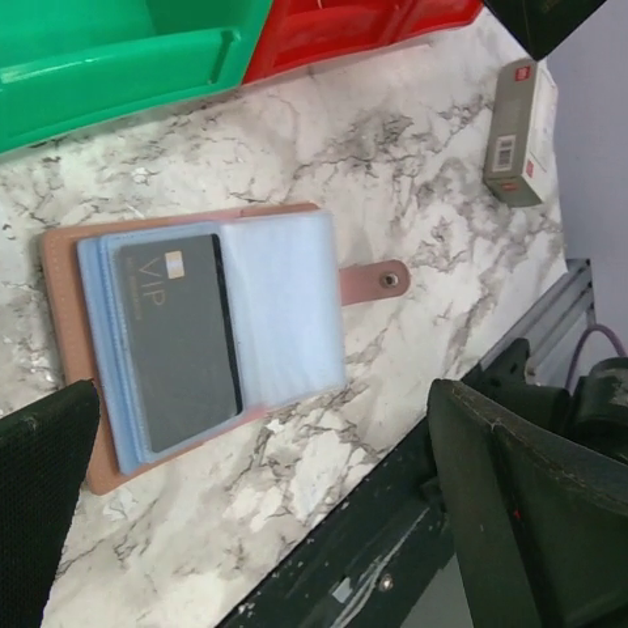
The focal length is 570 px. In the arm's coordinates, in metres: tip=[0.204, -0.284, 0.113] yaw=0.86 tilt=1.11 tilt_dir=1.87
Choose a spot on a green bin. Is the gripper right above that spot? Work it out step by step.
Green bin: at (37, 68)
Going straight down, the gripper lands at: (80, 368)
Gap right in the image ≈ -0.034 m
Gap up in the image ≈ 0.090 m
Image right, in the arm's axes = (cos(yaw), sin(yaw)) = (cos(0.86), sin(0.86)) = (0.652, 0.758)
Image up, in the arm's axes = (-sin(yaw), cos(yaw)) = (-0.758, 0.652)
Move = gap right × image right + gap up × image up = -0.034 × (0.652, 0.758) + 0.090 × (-0.758, 0.652) = (-0.090, 0.033) m
New position = tip + move = (0.204, -0.284) + (-0.090, 0.033) = (0.114, -0.251) m
Length of the move = √((-0.090)² + 0.033²) = 0.096 m
Lined up (within 0.02 m)? 0.096 ≥ 0.02, so no
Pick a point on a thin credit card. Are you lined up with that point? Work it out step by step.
Thin credit card: at (172, 271)
Going straight down, the gripper lands at: (80, 368)
Gap right in the image ≈ 0.038 m
Gap up in the image ≈ 0.039 m
Image right, in the arm's axes = (cos(yaw), sin(yaw)) = (cos(0.86), sin(0.86)) = (0.652, 0.758)
Image up, in the arm's axes = (-sin(yaw), cos(yaw)) = (-0.758, 0.652)
Move = gap right × image right + gap up × image up = 0.038 × (0.652, 0.758) + 0.039 × (-0.758, 0.652) = (-0.005, 0.054) m
New position = tip + move = (0.204, -0.284) + (-0.005, 0.054) = (0.199, -0.230) m
Length of the move = √((-0.005)² + 0.054²) = 0.054 m
Lined up (within 0.02 m)? 0.054 ≥ 0.02, so no
